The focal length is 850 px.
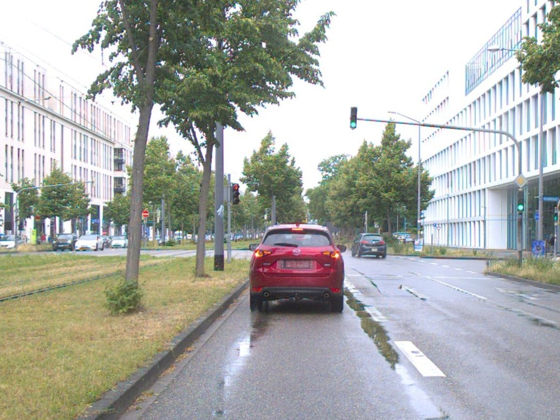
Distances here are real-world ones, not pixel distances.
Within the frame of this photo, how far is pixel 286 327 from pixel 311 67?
11674 millimetres

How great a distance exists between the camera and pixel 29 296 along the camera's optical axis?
18.3 metres

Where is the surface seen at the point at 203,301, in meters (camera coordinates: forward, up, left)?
(16.14, -1.65, 1.43)

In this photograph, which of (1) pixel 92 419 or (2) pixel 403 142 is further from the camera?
(2) pixel 403 142

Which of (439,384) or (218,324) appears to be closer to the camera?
(439,384)

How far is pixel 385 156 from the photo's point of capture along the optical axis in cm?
7759

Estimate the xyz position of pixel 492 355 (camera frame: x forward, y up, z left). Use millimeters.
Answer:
(10645, -1755, -2700)

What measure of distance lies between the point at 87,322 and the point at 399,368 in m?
5.60

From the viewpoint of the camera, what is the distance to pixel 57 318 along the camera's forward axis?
1386 cm

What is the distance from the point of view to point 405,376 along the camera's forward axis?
8919 millimetres

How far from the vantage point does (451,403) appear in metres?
7.65

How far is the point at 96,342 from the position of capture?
10.4 meters

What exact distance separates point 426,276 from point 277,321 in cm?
1672

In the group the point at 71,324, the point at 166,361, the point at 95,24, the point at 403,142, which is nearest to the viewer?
the point at 166,361

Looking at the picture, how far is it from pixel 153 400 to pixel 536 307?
1225cm

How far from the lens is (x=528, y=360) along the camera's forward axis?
398 inches

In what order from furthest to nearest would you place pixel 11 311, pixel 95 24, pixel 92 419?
pixel 11 311 → pixel 95 24 → pixel 92 419

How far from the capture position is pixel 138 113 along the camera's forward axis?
13755mm

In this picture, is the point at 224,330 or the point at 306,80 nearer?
the point at 224,330

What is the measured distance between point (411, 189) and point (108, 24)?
66.2 metres

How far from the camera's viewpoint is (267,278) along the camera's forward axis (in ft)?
52.1

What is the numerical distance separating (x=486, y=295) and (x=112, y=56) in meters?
11.5

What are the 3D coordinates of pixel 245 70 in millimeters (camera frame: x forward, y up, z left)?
(23135, 3563, 929)
